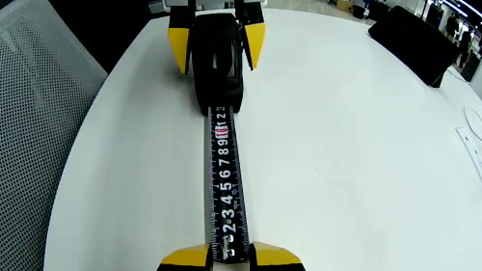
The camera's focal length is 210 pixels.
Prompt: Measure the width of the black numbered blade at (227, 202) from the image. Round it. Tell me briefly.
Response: About 2 cm.

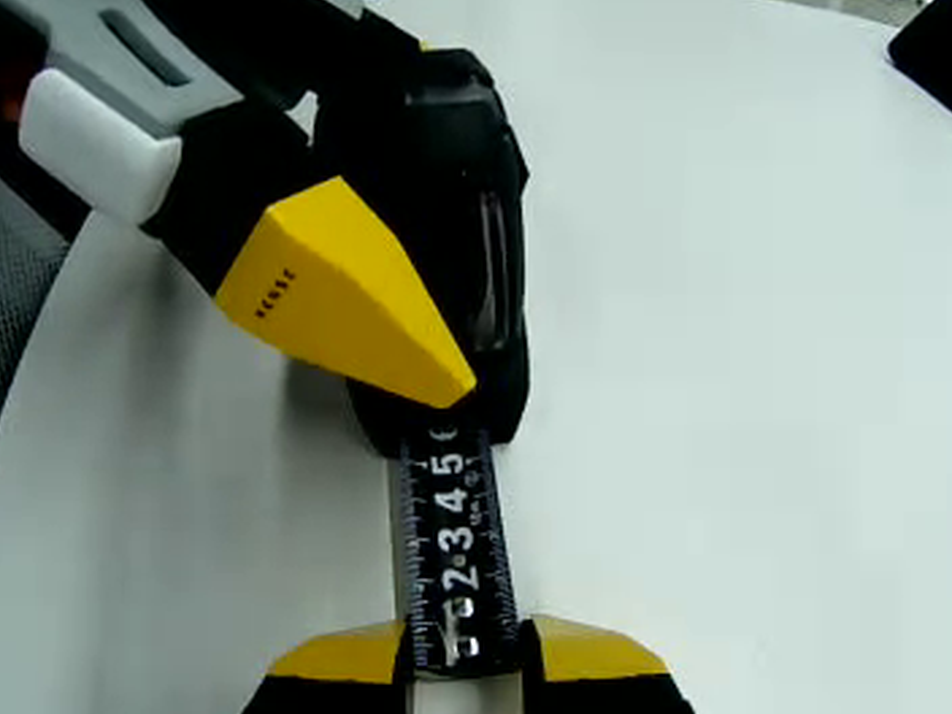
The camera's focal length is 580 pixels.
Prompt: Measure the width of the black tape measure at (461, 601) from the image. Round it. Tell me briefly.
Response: About 2 cm.

